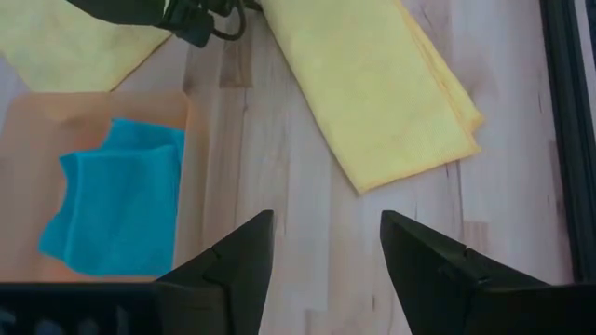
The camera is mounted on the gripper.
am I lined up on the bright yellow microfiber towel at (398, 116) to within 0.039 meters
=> nope
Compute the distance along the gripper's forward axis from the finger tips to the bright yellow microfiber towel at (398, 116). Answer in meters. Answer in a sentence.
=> In the pointing direction, the distance still to close between the jaws and the bright yellow microfiber towel at (398, 116) is 0.22 meters.
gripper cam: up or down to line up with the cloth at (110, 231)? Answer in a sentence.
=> To line up on the cloth at (110, 231), the camera view shows the gripper should go down.
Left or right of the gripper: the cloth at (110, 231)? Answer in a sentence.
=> To line up with the cloth at (110, 231), the gripper must shift left.
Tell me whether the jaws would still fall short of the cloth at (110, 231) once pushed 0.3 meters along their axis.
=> nope
